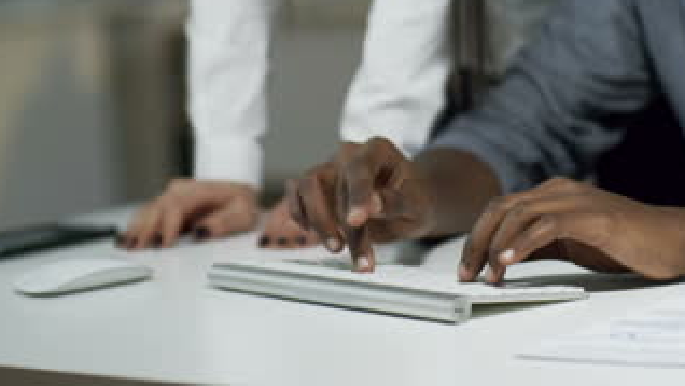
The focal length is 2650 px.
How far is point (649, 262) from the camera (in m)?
1.974
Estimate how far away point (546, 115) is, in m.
2.432
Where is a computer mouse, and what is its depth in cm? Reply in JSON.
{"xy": [78, 277], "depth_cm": 208.0}
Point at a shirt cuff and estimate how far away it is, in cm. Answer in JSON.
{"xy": [229, 160], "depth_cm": 250.1}
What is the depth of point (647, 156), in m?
2.525
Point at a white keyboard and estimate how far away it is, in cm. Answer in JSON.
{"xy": [382, 290], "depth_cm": 193.4}
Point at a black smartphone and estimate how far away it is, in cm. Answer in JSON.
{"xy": [26, 240], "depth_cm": 232.2}
